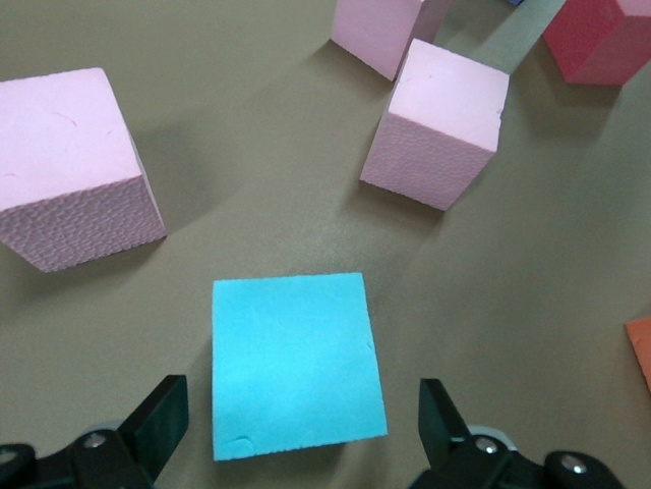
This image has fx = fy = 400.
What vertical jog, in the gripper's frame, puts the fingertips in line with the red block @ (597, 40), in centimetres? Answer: 20.8 cm up
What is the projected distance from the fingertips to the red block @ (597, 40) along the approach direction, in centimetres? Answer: 15.3 cm
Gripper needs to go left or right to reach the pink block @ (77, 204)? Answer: Left
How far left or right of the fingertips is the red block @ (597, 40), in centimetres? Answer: 21.5 cm to the right
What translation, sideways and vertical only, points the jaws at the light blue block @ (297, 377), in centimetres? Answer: 0.0 cm to the left and 2.0 cm up
